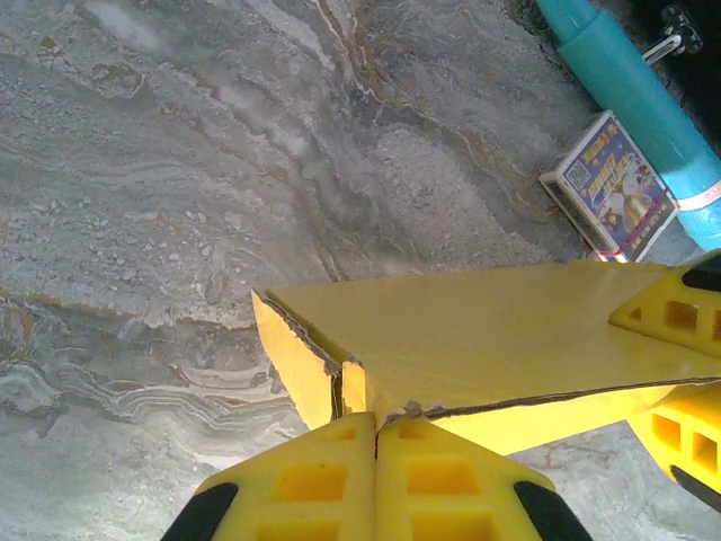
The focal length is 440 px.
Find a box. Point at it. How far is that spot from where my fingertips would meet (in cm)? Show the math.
Where the fingertips would meet: at (372, 437), depth ≈ 9.3 cm
Box: at (602, 180), depth ≈ 27.7 cm
Forward = object depth − fingertip depth = 27.7 − 9.3 = 18.4 cm
Right of the fingertips ≈ 14.7 cm
Down from the fingertips ≈ -9.2 cm
Total distance = √(forward² + right² + down²) = √(18.4² + 14.7² + (-9.2)²) = 25.3 cm
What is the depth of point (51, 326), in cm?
20.8
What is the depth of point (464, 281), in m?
0.240
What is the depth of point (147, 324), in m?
0.221
